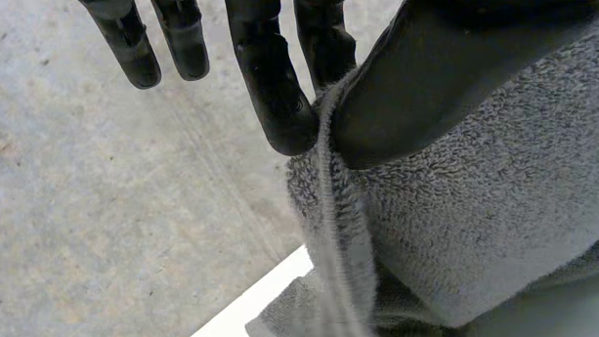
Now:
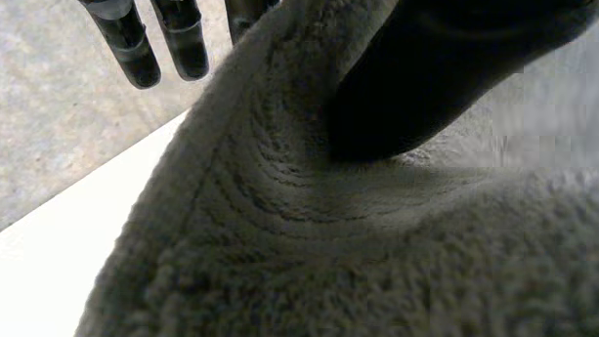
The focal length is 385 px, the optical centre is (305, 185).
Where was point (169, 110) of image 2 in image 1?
[289, 246]
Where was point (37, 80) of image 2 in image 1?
[196, 237]
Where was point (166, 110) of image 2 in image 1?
[286, 246]
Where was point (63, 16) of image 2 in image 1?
[214, 188]
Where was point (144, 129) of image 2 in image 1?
[269, 264]
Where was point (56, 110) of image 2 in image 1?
[207, 258]
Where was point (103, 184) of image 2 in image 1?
[238, 320]
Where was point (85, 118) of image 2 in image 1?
[227, 261]
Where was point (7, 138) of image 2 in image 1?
[176, 282]
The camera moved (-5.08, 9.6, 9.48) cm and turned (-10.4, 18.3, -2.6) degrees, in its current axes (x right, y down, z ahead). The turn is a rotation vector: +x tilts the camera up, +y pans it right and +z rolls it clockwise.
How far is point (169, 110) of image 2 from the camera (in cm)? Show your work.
Match in image 1: (289, 246)
Lens distortion: small
Without the rotation = (289, 246) rotated by (10.4, -18.3, 2.6) degrees = (159, 173)
Shift in y = 173 − 110 = 63 px
Pixels from centre = 173 − 185 = -12 px
Depth = (focal length × move down − pixels from centre × move ahead) ÷ shift = (385 × 9.6 − (-12) × 9.48) ÷ 63 = (3696 − (-113.76)) ÷ 63 = 3809.76 ÷ 63 = 60.5 cm
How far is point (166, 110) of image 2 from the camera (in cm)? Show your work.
Match in image 1: (286, 246)
Lens distortion: small
Without the rotation = (286, 246) rotated by (10.4, -18.3, 2.6) degrees = (156, 173)
Shift in y = 173 − 110 = 63 px
Pixels from centre = 173 − 185 = -12 px
Depth = (focal length × move down − pixels from centre × move ahead) ÷ shift = (385 × 9.6 − (-12) × 9.48) ÷ 63 = (3696 − (-113.76)) ÷ 63 = 3809.76 ÷ 63 = 60.5 cm
